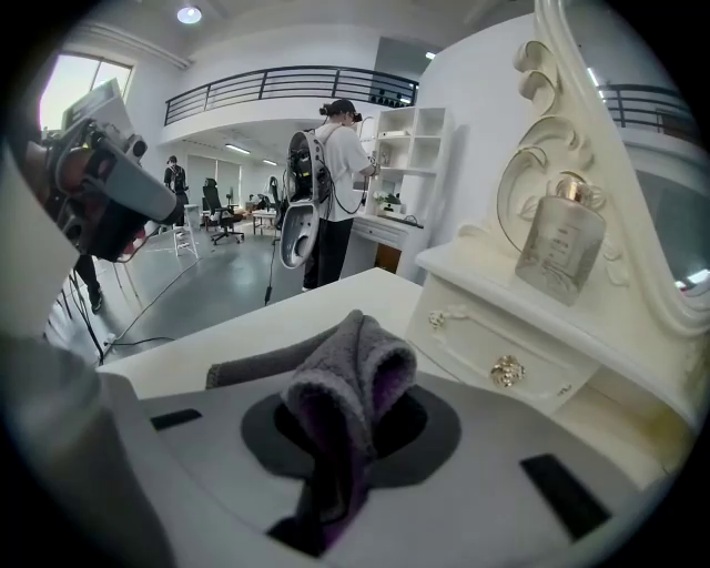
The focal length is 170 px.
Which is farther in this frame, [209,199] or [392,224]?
[209,199]

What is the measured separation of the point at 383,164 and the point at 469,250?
1.893 meters

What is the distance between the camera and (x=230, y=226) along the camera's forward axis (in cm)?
266.8

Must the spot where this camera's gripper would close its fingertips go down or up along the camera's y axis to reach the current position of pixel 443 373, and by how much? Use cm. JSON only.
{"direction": "down", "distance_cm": 2.8}

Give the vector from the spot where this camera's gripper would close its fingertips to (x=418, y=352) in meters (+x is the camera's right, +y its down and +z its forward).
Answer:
(0.069, 0.015, 0.039)

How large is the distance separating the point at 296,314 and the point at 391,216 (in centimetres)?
186.0

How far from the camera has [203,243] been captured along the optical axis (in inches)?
94.58

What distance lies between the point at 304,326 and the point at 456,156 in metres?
1.834

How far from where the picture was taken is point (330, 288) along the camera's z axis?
236 mm

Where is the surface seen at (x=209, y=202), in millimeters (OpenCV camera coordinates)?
(-2402, -1305, 2113)

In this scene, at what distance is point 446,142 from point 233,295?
2.326 m

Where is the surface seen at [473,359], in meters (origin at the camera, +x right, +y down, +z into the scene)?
(0.092, 0.061, 0.106)

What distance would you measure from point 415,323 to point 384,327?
4.0 cm

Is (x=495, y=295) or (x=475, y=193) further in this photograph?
(x=475, y=193)

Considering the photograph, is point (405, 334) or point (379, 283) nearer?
point (405, 334)

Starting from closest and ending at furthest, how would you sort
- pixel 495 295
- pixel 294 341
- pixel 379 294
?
pixel 495 295 < pixel 294 341 < pixel 379 294

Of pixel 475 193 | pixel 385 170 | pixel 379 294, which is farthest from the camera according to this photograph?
pixel 385 170

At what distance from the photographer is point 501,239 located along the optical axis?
152 millimetres

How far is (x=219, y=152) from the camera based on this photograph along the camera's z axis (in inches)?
128.31

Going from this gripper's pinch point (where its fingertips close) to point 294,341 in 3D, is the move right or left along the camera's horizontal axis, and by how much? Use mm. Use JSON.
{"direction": "left", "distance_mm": 47}

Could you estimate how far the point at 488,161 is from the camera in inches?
33.90

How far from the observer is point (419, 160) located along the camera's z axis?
1.326m

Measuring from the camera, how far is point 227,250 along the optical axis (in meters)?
2.273

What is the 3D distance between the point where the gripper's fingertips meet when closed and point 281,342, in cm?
6.6

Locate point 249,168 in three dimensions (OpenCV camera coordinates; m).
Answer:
(-3.122, -3.372, 3.953)

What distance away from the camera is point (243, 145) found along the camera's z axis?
3299 millimetres

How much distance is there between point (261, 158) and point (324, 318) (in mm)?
5935
